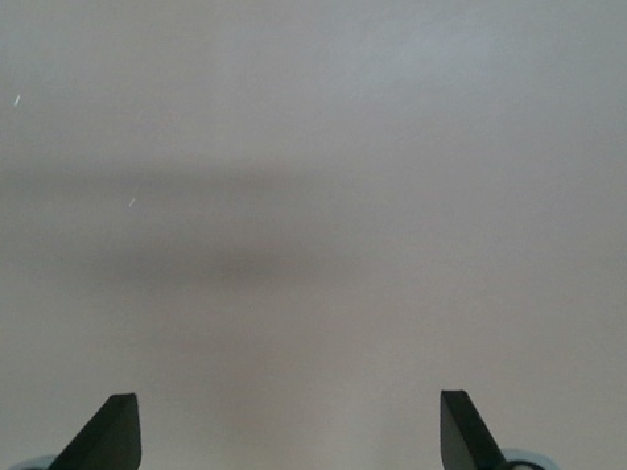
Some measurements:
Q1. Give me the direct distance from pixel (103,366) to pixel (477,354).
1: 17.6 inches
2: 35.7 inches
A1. 1

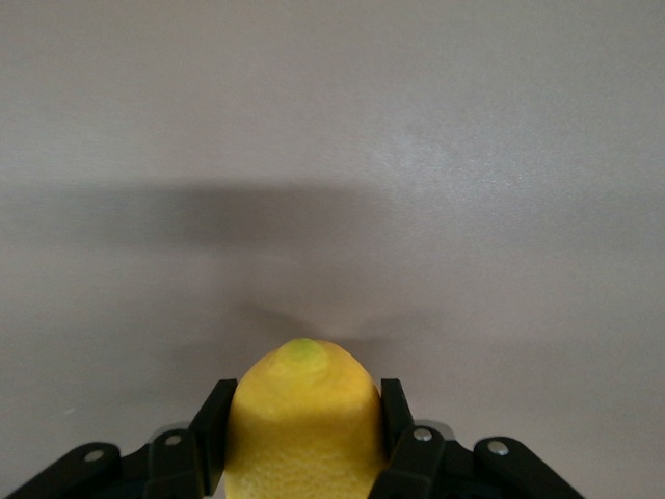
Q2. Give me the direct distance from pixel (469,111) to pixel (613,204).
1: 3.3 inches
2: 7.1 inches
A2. 1

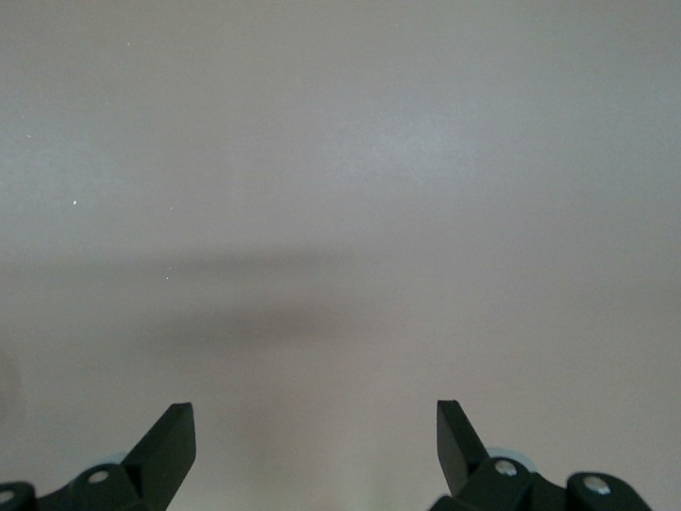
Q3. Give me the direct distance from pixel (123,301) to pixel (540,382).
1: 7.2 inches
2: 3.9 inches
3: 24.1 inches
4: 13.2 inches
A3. 3

